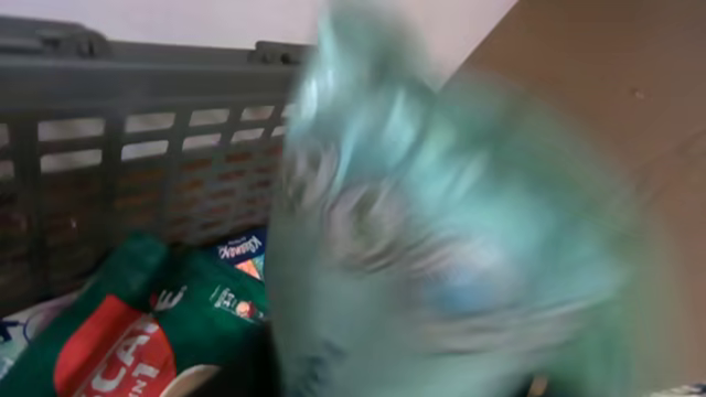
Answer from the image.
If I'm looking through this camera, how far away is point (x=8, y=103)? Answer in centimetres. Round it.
about 16 centimetres
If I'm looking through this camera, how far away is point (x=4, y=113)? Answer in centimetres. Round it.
about 16 centimetres
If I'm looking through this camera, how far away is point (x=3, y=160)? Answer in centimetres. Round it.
about 17 centimetres
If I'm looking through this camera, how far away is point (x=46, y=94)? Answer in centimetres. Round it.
about 16 centimetres
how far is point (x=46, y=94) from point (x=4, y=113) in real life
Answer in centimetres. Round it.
about 2 centimetres
